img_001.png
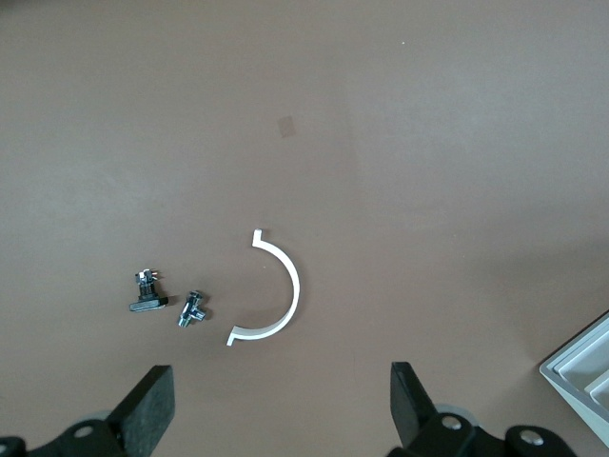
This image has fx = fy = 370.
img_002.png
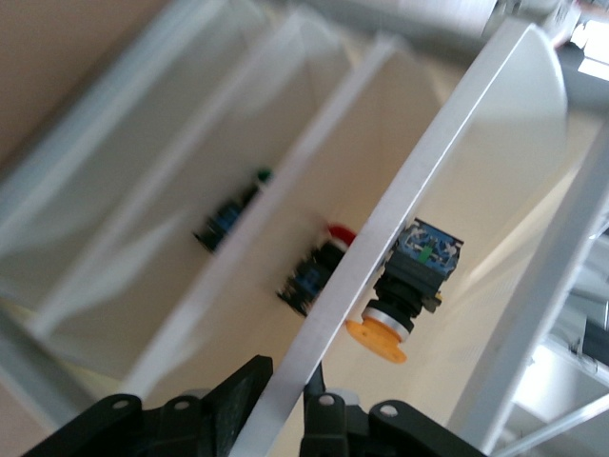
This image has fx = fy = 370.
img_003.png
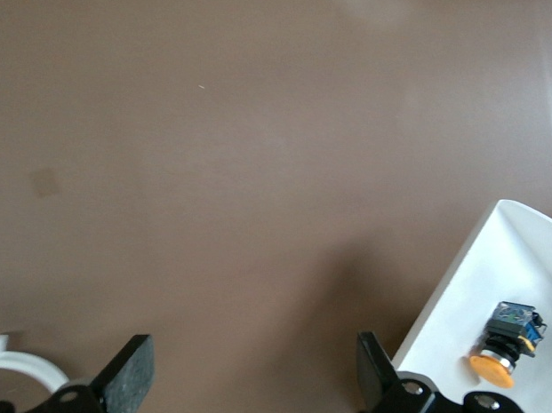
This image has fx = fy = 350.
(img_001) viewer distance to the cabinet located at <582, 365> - 57 cm
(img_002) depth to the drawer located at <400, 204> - 15 cm
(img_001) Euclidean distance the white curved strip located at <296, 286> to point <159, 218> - 25 cm
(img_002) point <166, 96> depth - 26 cm
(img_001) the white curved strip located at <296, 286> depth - 58 cm
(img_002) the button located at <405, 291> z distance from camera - 20 cm
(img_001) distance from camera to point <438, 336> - 60 cm
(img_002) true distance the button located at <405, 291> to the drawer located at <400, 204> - 7 cm
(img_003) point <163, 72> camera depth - 43 cm
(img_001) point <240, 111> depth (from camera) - 57 cm
